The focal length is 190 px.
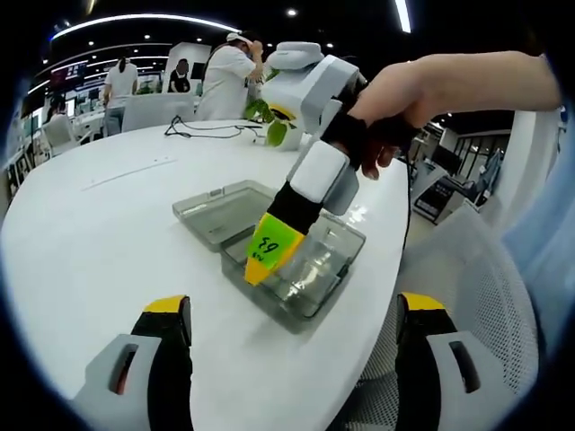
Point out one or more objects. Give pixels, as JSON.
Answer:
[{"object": "box", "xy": [310, 304]}]

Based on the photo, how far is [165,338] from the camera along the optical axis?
0.176 feet

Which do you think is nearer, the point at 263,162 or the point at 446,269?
the point at 446,269

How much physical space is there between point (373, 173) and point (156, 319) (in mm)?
194

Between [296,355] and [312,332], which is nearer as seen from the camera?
[296,355]

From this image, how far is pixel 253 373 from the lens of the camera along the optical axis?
119 mm

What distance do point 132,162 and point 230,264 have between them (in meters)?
0.463

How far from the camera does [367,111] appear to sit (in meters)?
0.107

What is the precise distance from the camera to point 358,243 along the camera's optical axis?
243 millimetres

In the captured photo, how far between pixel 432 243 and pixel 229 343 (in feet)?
1.138

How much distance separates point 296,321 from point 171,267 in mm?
155

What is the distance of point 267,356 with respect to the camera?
0.136 metres

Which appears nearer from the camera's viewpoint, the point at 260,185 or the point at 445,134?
the point at 260,185

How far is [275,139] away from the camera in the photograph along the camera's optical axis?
2.078 ft

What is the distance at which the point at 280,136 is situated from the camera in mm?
630

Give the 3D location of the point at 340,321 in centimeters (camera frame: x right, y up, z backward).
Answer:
(5.5, -12.0, -18.5)

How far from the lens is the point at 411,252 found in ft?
1.038

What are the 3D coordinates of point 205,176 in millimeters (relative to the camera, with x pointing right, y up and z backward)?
(-195, 85, -388)
